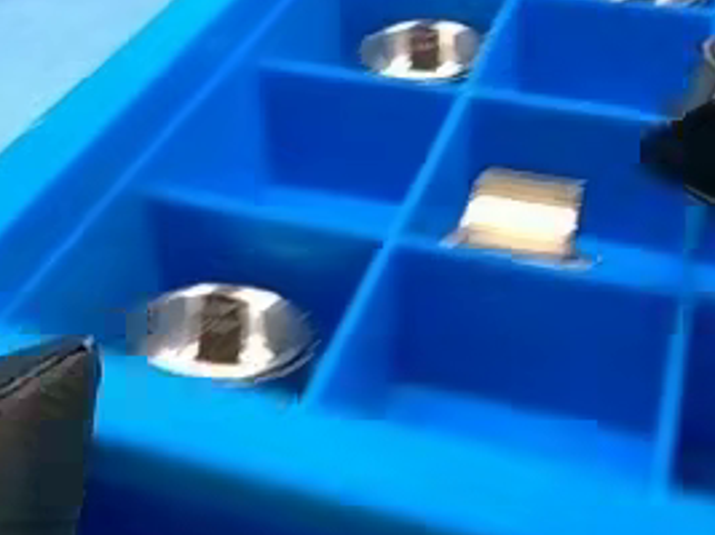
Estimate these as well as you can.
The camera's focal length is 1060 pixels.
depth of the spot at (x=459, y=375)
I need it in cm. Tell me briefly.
It's roughly 19.9 cm from the lens.
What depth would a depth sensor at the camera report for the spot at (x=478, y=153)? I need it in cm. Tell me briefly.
About 23.0 cm.
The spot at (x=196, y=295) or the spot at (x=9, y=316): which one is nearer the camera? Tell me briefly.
Pretty sure it's the spot at (x=9, y=316).
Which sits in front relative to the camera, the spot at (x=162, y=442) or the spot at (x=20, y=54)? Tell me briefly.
The spot at (x=162, y=442) sits closer.
